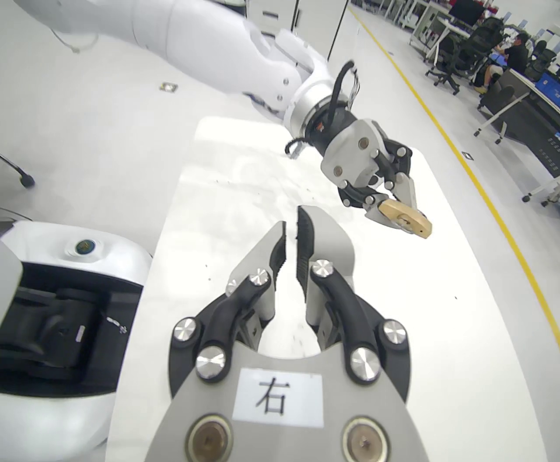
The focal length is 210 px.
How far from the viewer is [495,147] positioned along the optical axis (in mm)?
2431

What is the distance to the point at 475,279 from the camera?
0.38 meters

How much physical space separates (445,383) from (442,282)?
0.524 ft

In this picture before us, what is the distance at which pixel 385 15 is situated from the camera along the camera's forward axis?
15.350ft

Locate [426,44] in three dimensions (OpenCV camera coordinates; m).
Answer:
(2.990, -3.668, 4.066)

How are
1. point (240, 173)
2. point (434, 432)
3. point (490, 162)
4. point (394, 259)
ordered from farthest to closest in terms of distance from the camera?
point (490, 162), point (240, 173), point (394, 259), point (434, 432)

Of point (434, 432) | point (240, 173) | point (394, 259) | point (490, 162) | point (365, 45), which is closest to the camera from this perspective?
point (434, 432)

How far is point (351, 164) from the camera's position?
0.23m

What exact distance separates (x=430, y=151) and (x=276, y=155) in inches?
88.68

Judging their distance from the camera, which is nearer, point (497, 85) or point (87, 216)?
point (87, 216)

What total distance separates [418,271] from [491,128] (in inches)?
152.00

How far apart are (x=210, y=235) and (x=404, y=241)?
36.0 cm

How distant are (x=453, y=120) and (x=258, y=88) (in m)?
3.45

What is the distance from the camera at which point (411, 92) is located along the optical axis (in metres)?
2.83

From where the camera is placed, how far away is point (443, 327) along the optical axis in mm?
316

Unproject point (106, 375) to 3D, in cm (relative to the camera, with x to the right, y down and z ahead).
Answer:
(-49.2, 43.3, 51.0)

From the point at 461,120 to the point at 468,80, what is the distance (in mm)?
2418

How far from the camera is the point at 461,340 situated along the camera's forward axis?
1.014 feet

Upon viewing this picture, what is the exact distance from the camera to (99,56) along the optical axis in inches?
68.63

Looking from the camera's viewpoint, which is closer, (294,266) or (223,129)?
(294,266)

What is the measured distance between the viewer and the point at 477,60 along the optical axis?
120.15 inches

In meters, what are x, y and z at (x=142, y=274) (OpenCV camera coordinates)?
(-0.441, 0.171, 0.623)

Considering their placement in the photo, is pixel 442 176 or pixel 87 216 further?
pixel 442 176
